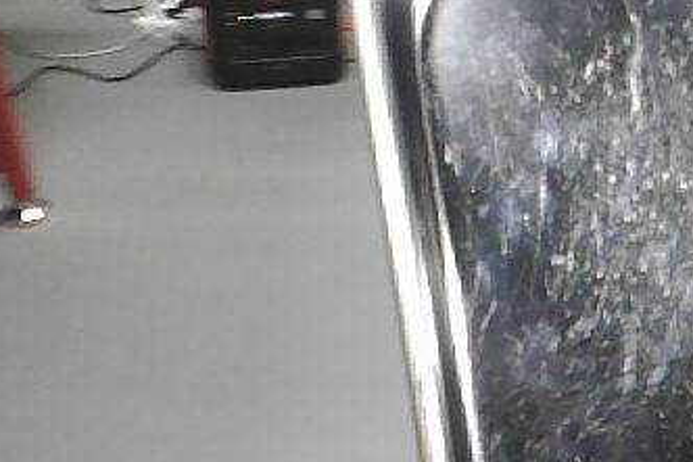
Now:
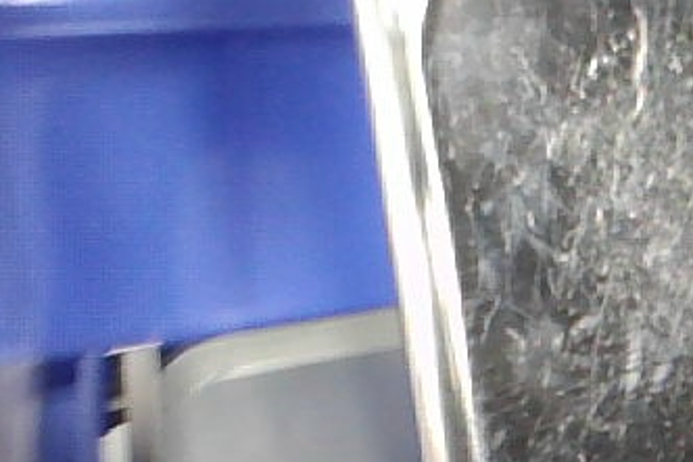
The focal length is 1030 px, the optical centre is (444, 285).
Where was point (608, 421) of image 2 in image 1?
[605, 423]
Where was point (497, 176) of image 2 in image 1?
[494, 179]
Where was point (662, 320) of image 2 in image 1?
[658, 323]
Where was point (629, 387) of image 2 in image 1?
[625, 389]
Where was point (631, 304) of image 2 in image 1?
[627, 306]
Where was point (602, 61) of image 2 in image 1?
[597, 66]
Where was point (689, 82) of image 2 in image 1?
[684, 87]
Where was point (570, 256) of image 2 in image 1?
[567, 258]
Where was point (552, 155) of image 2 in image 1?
[548, 159]
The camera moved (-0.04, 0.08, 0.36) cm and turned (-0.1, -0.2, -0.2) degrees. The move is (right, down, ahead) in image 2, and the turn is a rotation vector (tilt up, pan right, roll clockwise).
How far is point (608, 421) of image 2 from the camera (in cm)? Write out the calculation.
Match in image 1: (605, 423)
Lens distortion: small
Without the rotation = (605, 423) rotated by (0.1, 0.2, 0.2) degrees = (608, 422)
Disparity in y = 422 - 421 = 1 px, too small to triangulate
Depth ~ 15.6 cm
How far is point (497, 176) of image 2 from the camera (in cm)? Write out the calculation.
Match in image 1: (494, 179)
Lens distortion: small
Without the rotation = (494, 179) rotated by (0.1, 0.2, 0.2) degrees = (498, 177)
Disparity in x = 498 - 497 = 1 px, too small to triangulate
Depth ~ 15.8 cm
